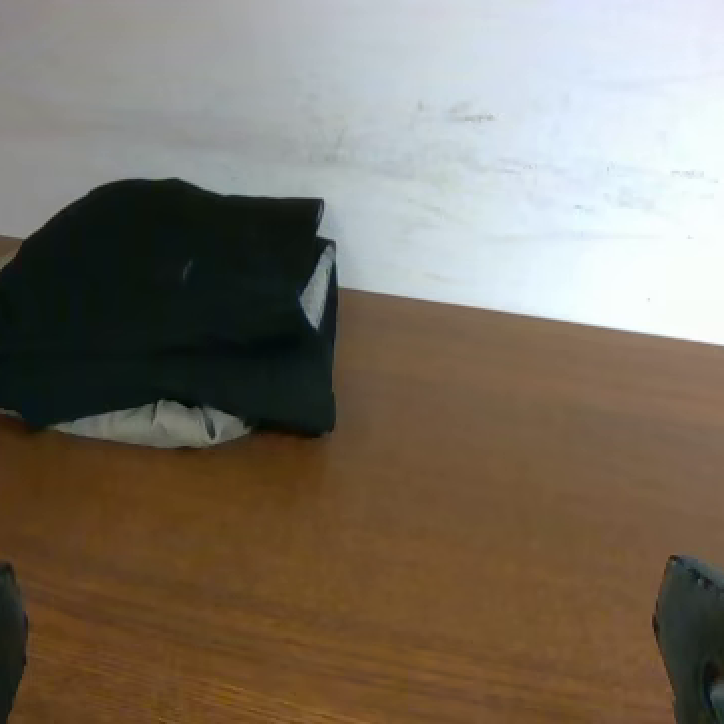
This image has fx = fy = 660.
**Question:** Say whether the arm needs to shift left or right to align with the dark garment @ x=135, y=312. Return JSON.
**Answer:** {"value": "left"}

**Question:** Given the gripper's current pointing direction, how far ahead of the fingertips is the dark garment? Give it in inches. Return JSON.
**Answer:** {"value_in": 13.8}

